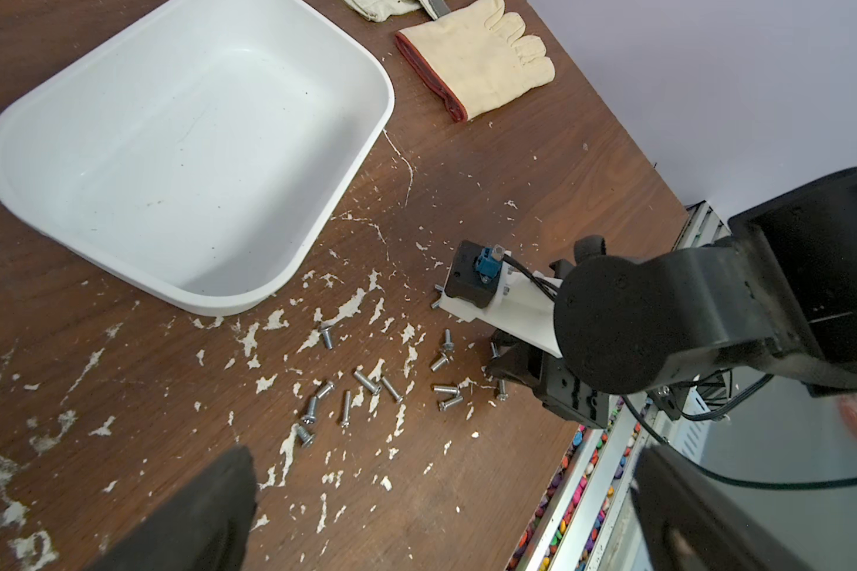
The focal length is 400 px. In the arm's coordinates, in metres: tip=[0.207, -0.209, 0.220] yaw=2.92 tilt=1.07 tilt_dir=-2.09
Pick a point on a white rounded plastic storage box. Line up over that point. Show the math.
White rounded plastic storage box: pixel (179, 157)
Where the gripper would land: (290, 478)
Error right in the picture ≈ -0.116 m
Error up in the picture ≈ 0.195 m
Picture right, in the arm's axes = (cos(yaw), sin(yaw)) = (cos(2.92), sin(2.92)) = (-0.976, 0.220)
Picture up, in the arm's axes = (-sin(yaw), cos(yaw)) = (-0.220, -0.976)
Move = error right · picture right + error up · picture up = -0.116 · (-0.976, 0.220) + 0.195 · (-0.220, -0.976) = (0.070, -0.216) m
New position = tip + move = (0.207, -0.209) + (0.070, -0.216) = (0.277, -0.425) m
Length of the move = √(0.070² + (-0.216)²) = 0.227 m
Lined up to begin with (within 0.02 m)? 0.227 ≥ 0.02, so no
